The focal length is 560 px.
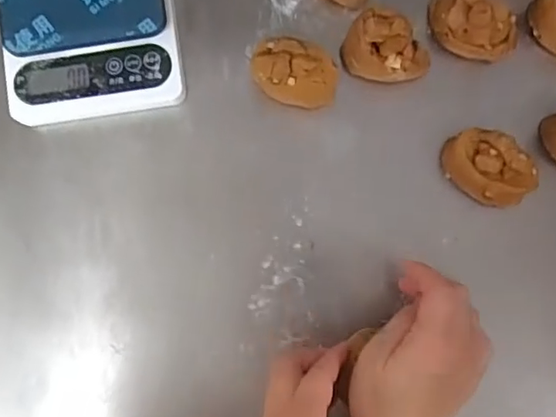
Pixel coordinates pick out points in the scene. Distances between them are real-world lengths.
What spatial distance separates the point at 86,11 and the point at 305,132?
186 mm

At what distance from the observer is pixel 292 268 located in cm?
44.0

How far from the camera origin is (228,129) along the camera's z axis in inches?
17.43

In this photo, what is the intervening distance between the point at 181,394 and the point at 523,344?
0.903ft

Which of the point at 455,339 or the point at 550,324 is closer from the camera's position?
the point at 455,339

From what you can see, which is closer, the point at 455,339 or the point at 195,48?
the point at 455,339

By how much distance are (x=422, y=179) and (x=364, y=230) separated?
0.209ft

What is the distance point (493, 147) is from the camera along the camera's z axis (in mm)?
403

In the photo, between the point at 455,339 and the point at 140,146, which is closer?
the point at 455,339

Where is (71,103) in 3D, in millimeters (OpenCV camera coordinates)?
(-157, -80, 433)

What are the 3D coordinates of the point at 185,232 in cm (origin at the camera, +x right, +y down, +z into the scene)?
(-7.2, 1.9, 44.5)

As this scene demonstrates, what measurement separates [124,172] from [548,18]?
34.5 centimetres

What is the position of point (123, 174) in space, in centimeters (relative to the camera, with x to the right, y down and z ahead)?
(-12.2, -2.6, 44.8)

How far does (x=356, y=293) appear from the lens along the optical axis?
0.44 meters

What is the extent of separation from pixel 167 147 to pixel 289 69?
116 millimetres

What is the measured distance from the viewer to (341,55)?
44.8 cm

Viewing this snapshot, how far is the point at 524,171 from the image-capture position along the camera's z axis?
399 mm

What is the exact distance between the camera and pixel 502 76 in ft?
1.48

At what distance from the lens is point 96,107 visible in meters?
0.43

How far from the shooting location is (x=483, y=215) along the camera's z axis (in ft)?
1.46

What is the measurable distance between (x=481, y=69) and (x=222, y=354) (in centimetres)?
30.6
